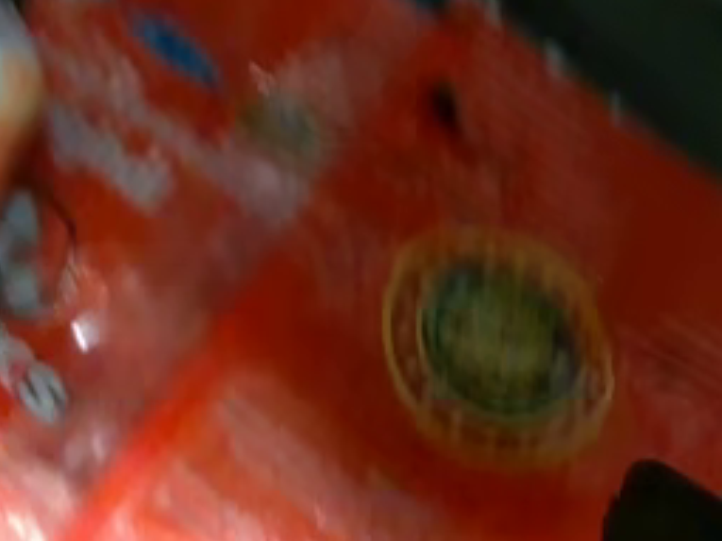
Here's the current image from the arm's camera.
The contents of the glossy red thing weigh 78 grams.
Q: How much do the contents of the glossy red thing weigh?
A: The contents weigh 78 grams.
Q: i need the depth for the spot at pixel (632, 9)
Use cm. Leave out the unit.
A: 11.9
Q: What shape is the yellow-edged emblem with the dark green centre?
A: Round, slightly oval
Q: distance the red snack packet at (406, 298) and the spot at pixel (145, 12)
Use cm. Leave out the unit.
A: 4.7
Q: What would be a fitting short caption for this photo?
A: Blurry close-up of shiny red packaging
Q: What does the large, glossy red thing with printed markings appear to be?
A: A plastic packet
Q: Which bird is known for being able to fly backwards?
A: The hummingbird
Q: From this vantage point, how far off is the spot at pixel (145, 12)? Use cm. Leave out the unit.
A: 10.8
